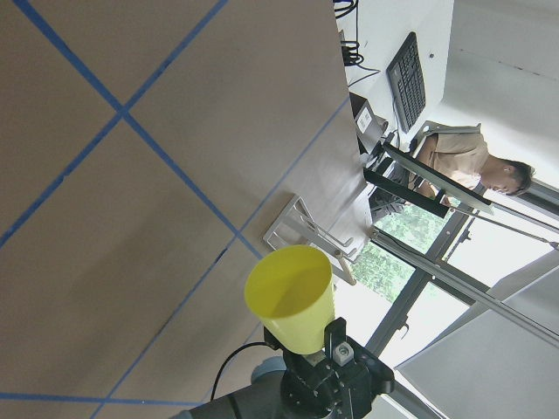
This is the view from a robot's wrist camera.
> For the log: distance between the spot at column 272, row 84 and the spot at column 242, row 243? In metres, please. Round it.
0.34 m
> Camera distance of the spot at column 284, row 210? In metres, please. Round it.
0.94 m
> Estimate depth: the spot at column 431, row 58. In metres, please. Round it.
1.45 m
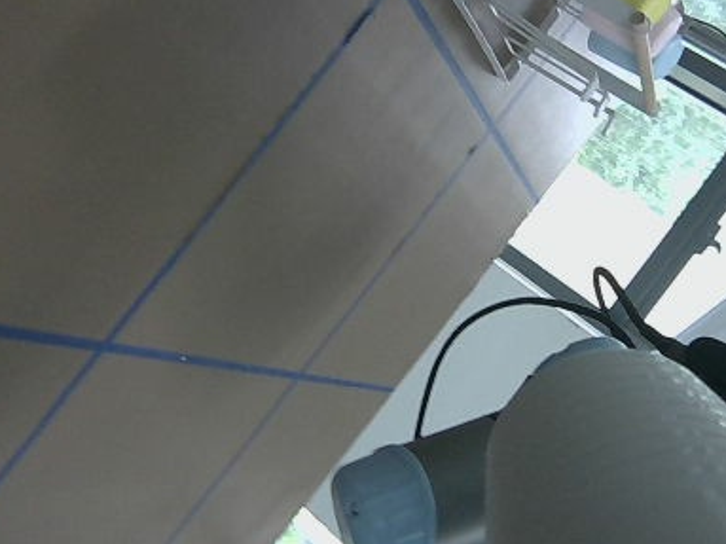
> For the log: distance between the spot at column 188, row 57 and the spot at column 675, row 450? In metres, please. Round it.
0.48 m
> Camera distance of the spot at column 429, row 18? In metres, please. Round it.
0.78 m
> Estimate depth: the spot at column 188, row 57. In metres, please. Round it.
0.58 m
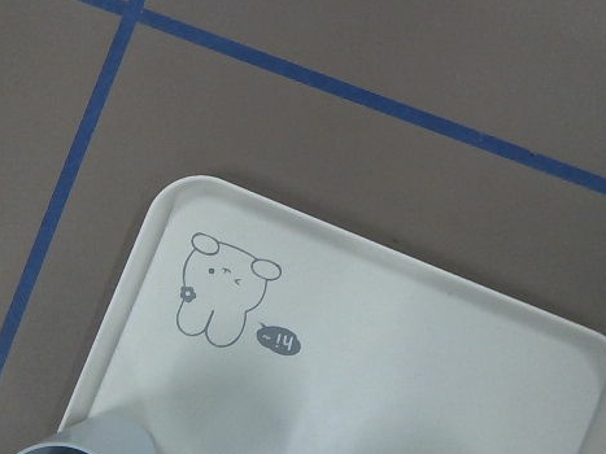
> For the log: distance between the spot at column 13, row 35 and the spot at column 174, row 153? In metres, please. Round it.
0.13 m
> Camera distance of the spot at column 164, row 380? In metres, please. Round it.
0.38 m
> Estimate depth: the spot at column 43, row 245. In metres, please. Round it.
0.38 m
